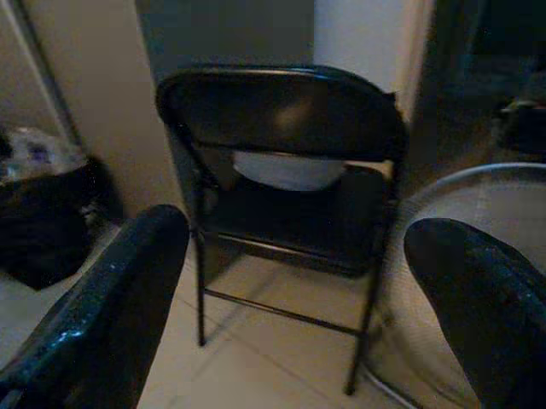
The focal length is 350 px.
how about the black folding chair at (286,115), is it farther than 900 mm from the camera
No
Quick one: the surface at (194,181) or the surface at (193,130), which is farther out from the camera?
The surface at (194,181)
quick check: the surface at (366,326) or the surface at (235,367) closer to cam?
The surface at (366,326)
